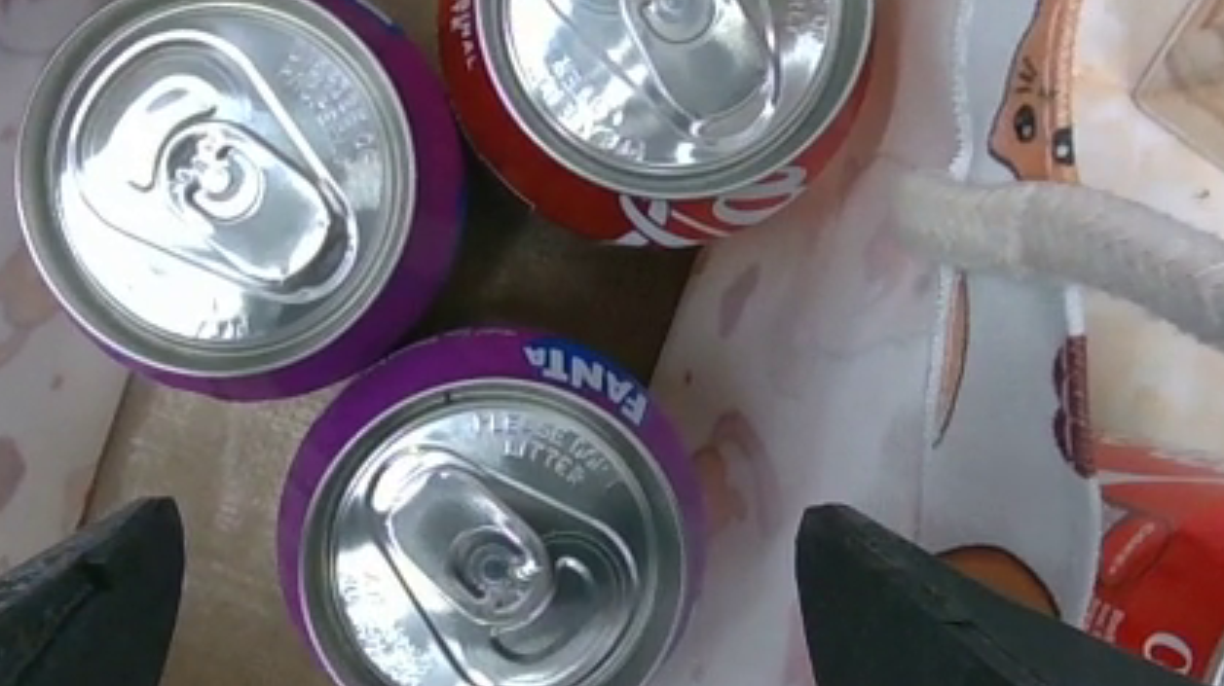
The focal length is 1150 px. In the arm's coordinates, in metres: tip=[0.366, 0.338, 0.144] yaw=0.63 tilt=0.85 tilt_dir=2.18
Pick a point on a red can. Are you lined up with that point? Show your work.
Red can: at (658, 10)
Going straight down, the gripper lands at: (489, 499)
Gap right in the picture ≈ 0.021 m
Gap up in the picture ≈ 0.066 m
Picture right, in the arm's axes = (cos(yaw), sin(yaw)) = (cos(0.63), sin(0.63)) = (0.808, 0.589)
Picture up, in the arm's axes = (-sin(yaw), cos(yaw)) = (-0.589, 0.808)
Move = gap right × picture right + gap up × picture up = 0.021 × (0.808, 0.589) + 0.066 × (-0.589, 0.808) = (-0.022, 0.066) m
Target = tip + move = (0.366, 0.338) + (-0.022, 0.066) = (0.344, 0.404) m
Distance to move = √((-0.022)² + 0.066²) = 0.070 m
Lined up (within 0.02 m)? 0.070 ≥ 0.02, so no
